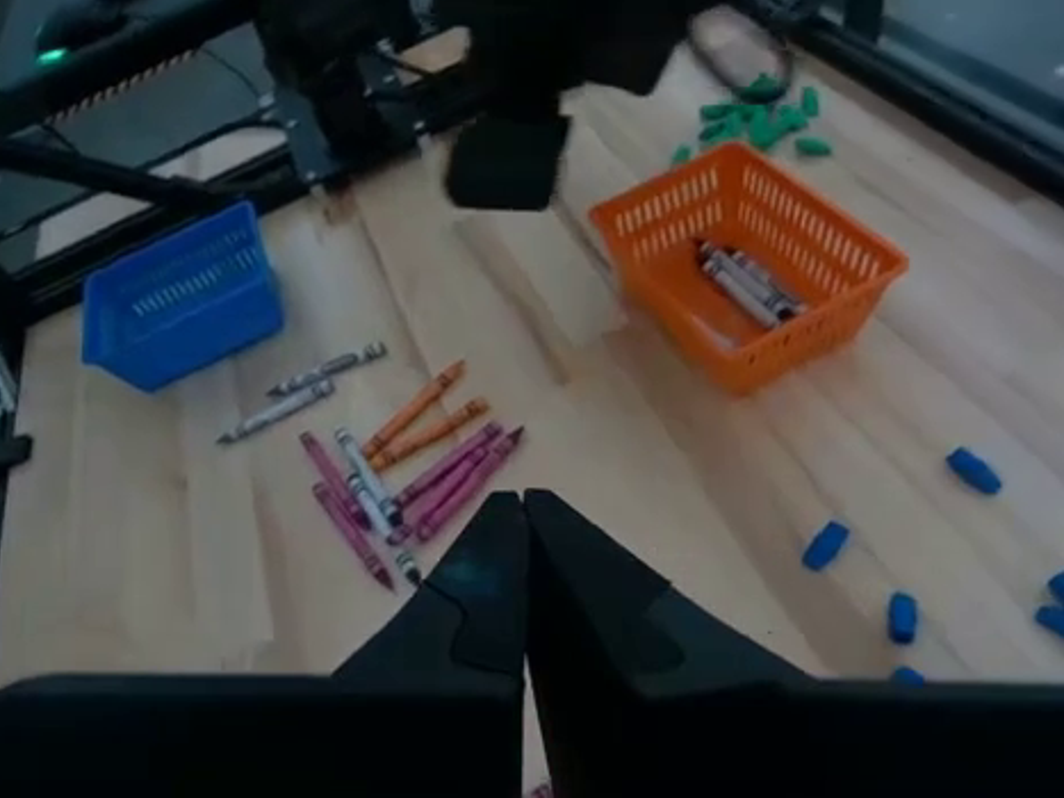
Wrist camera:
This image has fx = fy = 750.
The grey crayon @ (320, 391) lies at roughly 524 millimetres from the camera.
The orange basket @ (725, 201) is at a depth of 497 millimetres.
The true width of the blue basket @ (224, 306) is 165 millimetres.
